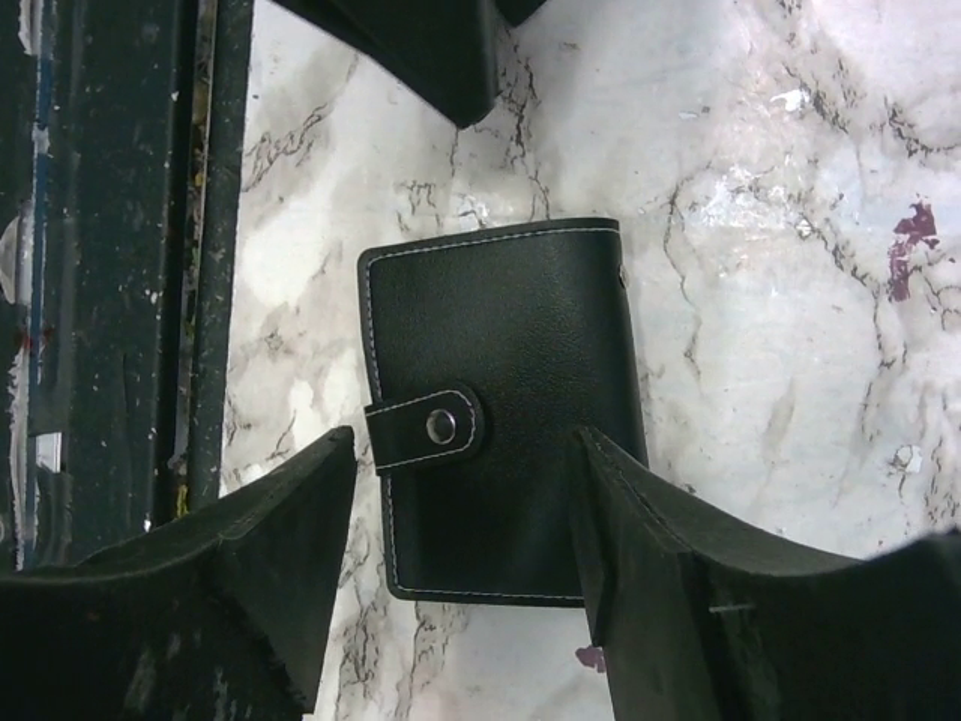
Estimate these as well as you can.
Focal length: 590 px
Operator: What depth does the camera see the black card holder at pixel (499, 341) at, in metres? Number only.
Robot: 0.159
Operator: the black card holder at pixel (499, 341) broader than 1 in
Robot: Yes
